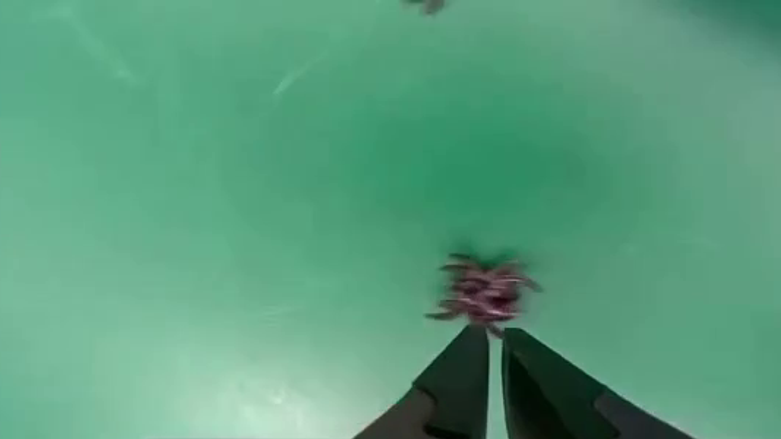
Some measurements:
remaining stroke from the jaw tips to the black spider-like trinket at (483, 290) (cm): 4.0
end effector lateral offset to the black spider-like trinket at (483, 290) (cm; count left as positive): 0.1
